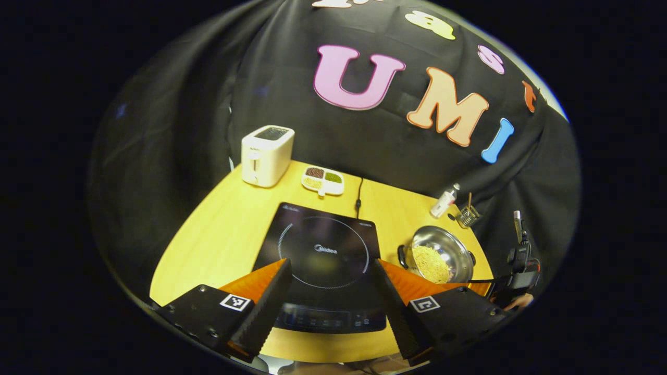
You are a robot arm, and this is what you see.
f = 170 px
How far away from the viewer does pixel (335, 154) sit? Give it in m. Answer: 0.662 m.
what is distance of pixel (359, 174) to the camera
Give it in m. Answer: 0.708 m.
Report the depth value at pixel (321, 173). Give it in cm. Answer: 64.5 cm.
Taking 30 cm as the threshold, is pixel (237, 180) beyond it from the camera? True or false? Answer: True.
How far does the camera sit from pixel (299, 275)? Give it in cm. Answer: 26.8 cm.
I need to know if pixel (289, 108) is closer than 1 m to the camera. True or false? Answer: True.
